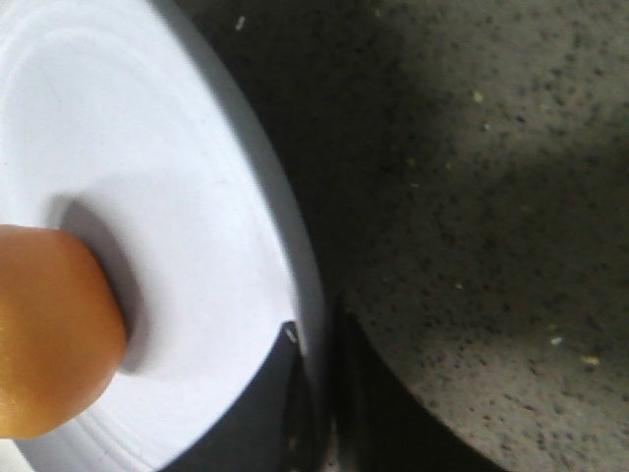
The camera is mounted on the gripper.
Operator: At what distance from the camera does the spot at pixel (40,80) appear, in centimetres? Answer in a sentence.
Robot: The depth of the spot at pixel (40,80) is 16.4cm.
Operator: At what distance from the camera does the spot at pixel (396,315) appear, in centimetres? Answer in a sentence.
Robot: The depth of the spot at pixel (396,315) is 15.7cm.
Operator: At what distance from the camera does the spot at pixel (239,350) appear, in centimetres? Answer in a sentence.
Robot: The depth of the spot at pixel (239,350) is 14.5cm.
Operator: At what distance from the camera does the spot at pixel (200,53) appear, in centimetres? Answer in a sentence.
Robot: The depth of the spot at pixel (200,53) is 9.8cm.
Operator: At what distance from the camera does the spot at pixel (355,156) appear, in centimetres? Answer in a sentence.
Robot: The depth of the spot at pixel (355,156) is 15.2cm.
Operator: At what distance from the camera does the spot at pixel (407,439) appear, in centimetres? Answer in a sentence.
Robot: The depth of the spot at pixel (407,439) is 6.8cm.
